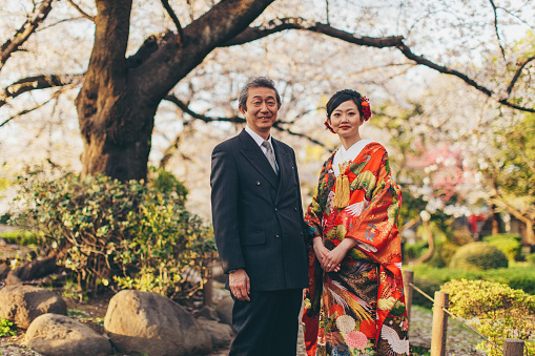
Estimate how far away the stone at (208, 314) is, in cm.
519.5
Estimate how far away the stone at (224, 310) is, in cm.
533.6
